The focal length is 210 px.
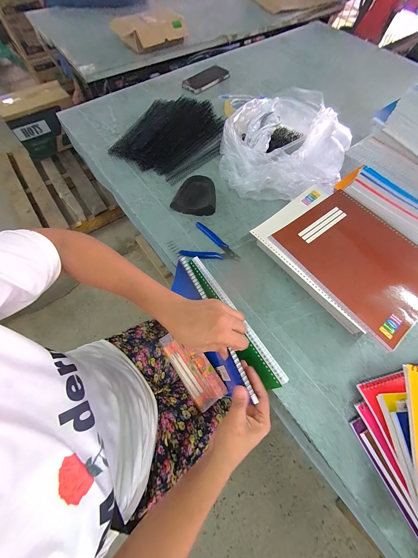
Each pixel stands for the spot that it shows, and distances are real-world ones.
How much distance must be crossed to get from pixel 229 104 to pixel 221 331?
75.1cm

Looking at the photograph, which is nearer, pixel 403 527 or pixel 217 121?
pixel 403 527

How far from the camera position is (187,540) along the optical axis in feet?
0.806

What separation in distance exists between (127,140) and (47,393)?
64.0 cm

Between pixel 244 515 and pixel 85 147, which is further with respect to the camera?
pixel 244 515

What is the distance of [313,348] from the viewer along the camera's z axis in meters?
0.362

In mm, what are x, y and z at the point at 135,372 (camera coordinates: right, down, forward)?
(-160, 205, 453)

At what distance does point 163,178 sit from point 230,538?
142.3 centimetres

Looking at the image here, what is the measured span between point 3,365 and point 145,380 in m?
0.300

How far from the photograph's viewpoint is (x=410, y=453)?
247 mm

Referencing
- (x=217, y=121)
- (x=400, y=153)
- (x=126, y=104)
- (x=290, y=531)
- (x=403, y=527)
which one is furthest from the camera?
(x=290, y=531)

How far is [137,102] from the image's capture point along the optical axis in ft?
2.384

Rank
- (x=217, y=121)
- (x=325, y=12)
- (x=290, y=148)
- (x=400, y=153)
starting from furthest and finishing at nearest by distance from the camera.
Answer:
1. (x=325, y=12)
2. (x=217, y=121)
3. (x=290, y=148)
4. (x=400, y=153)

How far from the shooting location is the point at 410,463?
244mm

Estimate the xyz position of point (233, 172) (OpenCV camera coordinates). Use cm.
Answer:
(6.2, -25.9, 50.9)

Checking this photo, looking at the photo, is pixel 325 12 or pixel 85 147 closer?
pixel 85 147

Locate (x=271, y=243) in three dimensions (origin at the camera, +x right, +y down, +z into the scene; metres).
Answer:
(0.117, -0.064, 0.381)

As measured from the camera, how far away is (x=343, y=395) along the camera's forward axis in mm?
330

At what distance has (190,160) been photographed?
58.0 centimetres

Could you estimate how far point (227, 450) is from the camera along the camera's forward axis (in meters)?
0.260

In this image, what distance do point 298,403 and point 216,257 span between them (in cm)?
29.9

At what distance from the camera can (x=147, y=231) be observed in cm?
47.2
